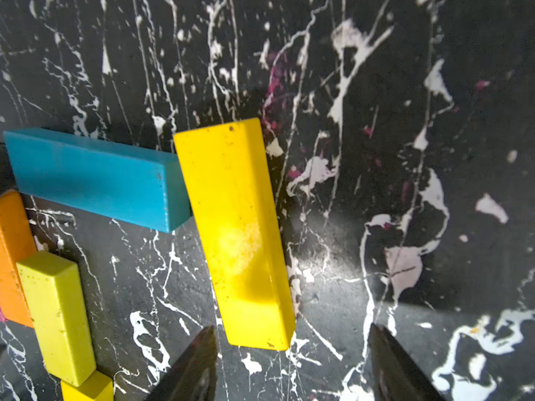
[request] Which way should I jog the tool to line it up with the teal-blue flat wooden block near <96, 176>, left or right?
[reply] left
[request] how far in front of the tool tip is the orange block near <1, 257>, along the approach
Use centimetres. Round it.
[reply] 6
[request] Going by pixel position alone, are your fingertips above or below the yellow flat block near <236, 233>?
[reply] below
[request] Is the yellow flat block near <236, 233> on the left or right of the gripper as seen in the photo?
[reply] left
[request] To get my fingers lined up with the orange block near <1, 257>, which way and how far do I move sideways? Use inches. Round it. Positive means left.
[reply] 7
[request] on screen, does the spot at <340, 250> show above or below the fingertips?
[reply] above
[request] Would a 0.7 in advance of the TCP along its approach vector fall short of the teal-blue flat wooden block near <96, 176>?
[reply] yes
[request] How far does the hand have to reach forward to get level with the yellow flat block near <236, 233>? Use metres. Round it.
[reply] 0.02
